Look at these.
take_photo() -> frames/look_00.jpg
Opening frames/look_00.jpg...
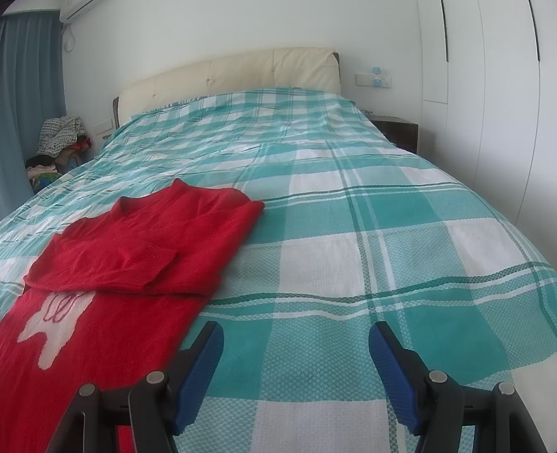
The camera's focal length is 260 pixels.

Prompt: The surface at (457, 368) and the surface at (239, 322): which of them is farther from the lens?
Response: surface at (239, 322)

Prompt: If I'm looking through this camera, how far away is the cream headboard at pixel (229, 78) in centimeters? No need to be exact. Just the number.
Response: 140

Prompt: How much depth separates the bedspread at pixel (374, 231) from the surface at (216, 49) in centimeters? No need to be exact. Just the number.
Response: 121

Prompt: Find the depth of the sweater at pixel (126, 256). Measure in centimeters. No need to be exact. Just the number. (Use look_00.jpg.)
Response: 25

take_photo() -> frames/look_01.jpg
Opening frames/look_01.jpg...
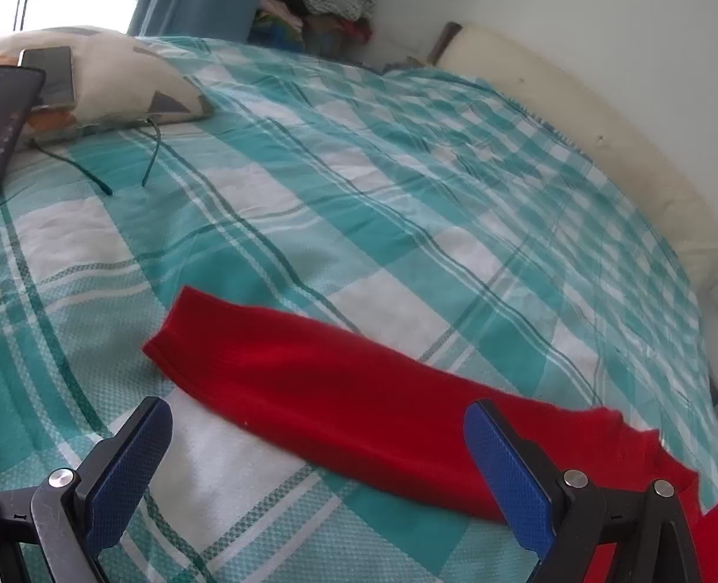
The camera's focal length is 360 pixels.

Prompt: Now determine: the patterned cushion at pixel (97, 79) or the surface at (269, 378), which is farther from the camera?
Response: patterned cushion at pixel (97, 79)

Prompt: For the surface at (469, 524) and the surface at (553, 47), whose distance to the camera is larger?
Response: surface at (553, 47)

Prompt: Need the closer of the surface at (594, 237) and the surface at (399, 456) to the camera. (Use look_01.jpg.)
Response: surface at (399, 456)

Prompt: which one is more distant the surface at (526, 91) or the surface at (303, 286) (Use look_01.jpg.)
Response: surface at (526, 91)

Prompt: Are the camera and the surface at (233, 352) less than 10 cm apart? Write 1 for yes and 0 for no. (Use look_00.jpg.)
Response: 0

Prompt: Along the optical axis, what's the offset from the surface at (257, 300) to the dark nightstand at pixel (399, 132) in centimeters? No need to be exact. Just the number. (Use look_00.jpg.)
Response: 112

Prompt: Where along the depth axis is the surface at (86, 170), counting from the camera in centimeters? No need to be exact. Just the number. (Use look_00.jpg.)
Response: 112

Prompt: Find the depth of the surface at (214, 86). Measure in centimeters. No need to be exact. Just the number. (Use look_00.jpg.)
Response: 141

